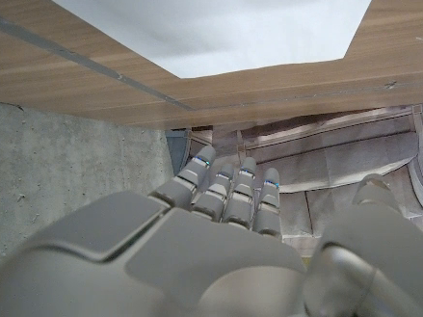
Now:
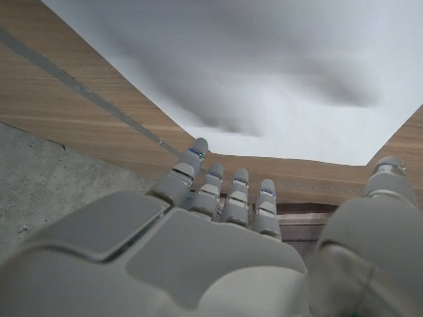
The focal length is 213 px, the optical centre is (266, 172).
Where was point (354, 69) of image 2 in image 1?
out of view
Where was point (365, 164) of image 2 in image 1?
[343, 55]
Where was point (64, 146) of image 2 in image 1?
[20, 107]
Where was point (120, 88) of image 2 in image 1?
[43, 10]
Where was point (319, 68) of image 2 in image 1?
out of view
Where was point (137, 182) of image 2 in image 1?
[116, 132]
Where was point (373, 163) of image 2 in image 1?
[351, 53]
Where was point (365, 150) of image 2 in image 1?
[340, 38]
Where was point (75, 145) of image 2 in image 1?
[31, 102]
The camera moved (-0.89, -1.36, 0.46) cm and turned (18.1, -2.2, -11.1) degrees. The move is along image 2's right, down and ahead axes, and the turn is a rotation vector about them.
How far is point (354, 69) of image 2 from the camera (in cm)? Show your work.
In image 1: out of view, so can't triangulate
Depth ≈ 12.8 cm
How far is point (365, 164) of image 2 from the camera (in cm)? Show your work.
In image 1: (343, 55)
Lens distortion: small, but non-square pixels can throw off triangulation
Depth ≈ 28.2 cm
